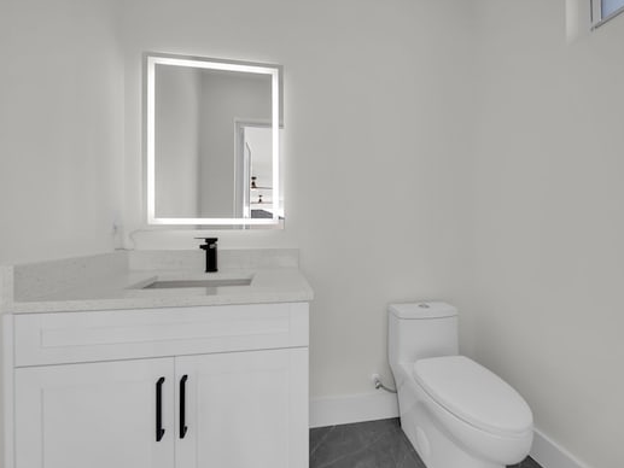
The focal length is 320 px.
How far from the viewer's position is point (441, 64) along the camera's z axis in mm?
1802

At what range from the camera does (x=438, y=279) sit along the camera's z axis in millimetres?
1798

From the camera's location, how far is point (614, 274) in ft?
3.54

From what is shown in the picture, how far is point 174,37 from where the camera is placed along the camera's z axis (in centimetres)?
159

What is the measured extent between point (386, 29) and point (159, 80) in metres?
1.24

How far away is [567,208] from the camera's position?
1.26 m

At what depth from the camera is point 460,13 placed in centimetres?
182

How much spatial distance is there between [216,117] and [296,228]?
27.9 inches

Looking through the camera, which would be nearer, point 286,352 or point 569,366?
point 286,352

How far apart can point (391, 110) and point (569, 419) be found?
1.66 m

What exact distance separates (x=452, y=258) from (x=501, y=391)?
801mm

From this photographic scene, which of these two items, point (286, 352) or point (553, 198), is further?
point (553, 198)

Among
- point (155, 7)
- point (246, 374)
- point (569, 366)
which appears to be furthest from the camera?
point (155, 7)

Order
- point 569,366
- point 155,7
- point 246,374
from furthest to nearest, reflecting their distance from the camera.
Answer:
point 155,7 → point 569,366 → point 246,374

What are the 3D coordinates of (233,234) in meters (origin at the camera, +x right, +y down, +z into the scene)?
(-0.40, 0.00, 1.65)

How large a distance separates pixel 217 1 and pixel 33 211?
4.29 feet

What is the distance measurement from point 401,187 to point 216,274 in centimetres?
108

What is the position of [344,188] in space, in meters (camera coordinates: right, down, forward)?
(0.18, -0.24, 1.70)

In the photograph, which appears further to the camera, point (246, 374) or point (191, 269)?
point (191, 269)

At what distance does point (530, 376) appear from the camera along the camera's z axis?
56.0 inches

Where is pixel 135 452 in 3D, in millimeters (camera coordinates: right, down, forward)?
(-518, 649, 958)

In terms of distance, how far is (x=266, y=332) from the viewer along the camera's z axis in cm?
102

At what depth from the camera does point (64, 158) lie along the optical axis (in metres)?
1.16
